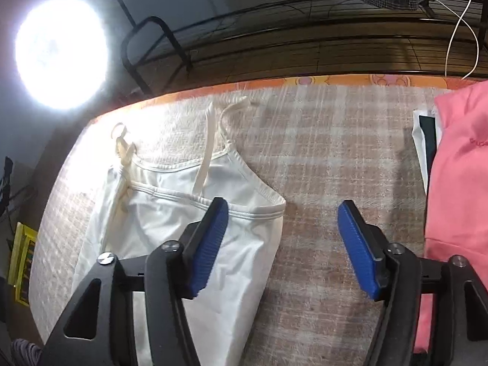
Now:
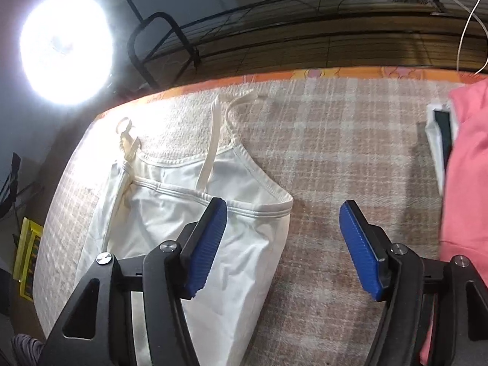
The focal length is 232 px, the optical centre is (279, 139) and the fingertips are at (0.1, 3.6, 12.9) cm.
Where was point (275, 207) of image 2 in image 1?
[269, 209]
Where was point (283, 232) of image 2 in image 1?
[277, 233]
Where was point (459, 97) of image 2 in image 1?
[443, 103]
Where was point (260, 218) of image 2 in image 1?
[256, 220]
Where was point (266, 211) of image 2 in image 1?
[261, 213]
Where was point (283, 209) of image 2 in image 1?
[276, 211]
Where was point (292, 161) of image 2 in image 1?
[285, 166]
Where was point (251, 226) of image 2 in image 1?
[246, 228]
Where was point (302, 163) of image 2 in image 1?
[294, 167]
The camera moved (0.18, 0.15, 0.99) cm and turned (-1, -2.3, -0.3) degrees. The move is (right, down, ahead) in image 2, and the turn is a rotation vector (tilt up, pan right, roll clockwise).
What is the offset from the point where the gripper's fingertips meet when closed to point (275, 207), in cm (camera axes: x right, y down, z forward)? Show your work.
Match in image 1: (269, 209)
Lens distortion: small
Without the rotation = (269, 209) rotated by (1, 2.3, 0.3) degrees = (278, 205)
Shift in x = 278 - 275 = 3 px, too small to triangulate
Depth ~ 15.6 cm
Right of the camera = (x - centre x) * depth / focal length = (275 - 279) * 15.6 / 232 = -0.3 cm
Down from the camera = (y - centre y) * depth / focal length = (207 - 139) * 15.6 / 232 = 4.6 cm
Offset = (right, down, depth) - fingertips = (-0.3, 4.6, 15.6) - (0.1, 3.6, 12.9) = (-0.4, 1.0, 2.7) cm
Would the fingertips close on that exact spot? no
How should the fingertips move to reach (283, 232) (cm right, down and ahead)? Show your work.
Match in image 1: (277, 233)
Lens distortion: small
Without the rotation = (277, 233) rotated by (1, 2.3, 0.3) degrees = (286, 228)
Shift in y = 228 - 232 = -4 px, too small to triangulate
Depth ~ 15.8 cm
Right of the camera ~ 0.3 cm
Down from the camera ~ 6.6 cm
Offset = (right, down, depth) - fingertips = (0.3, 6.6, 15.8) - (0.1, 3.6, 12.9) = (0.2, 3.0, 2.9) cm
Would the fingertips close on that exact spot? no
